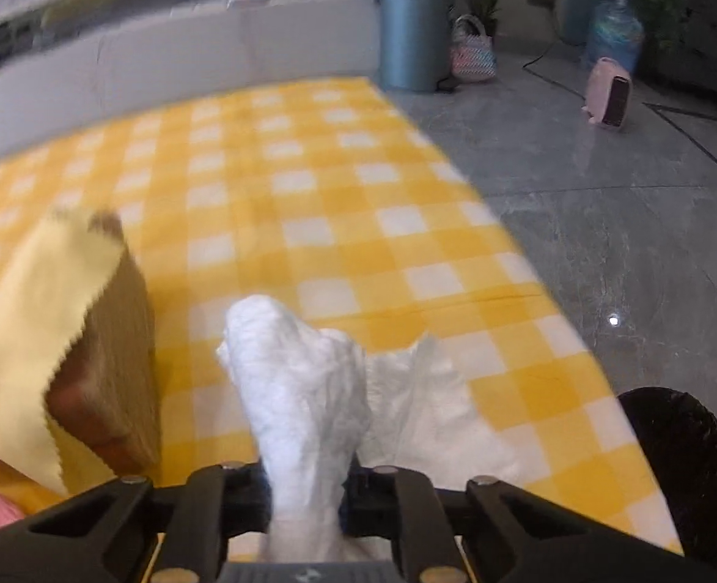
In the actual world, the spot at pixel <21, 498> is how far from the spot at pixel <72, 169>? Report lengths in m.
0.312 meters
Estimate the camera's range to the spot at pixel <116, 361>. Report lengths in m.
0.160 meters
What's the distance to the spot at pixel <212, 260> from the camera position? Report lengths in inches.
10.6 inches
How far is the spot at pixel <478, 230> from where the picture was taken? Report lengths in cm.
29.7 centimeters
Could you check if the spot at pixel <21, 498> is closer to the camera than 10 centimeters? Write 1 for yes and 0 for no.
0
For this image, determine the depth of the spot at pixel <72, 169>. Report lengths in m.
0.359 meters
